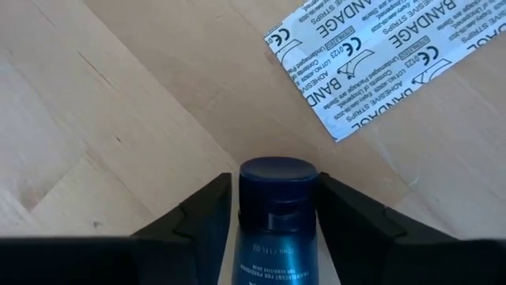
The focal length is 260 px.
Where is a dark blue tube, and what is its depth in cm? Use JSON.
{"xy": [277, 214], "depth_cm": 8.8}
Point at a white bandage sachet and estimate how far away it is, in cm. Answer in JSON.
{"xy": [371, 55], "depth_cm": 10.6}
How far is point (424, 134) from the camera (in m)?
0.106
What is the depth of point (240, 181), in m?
0.095
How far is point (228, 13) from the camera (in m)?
0.112
